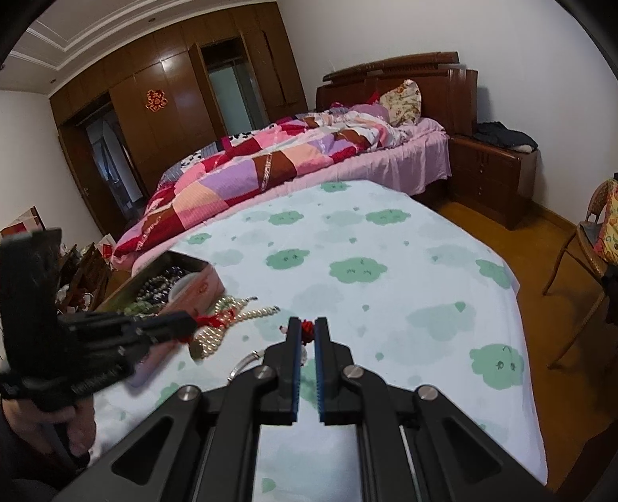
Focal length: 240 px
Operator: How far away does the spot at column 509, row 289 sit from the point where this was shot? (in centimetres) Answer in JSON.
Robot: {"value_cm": 19.7}
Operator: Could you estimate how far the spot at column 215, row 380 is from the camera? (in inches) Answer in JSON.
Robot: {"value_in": 8.2}
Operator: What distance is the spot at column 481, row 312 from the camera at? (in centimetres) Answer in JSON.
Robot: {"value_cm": 18.5}
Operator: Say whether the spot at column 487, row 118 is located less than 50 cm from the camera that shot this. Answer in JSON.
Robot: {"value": false}
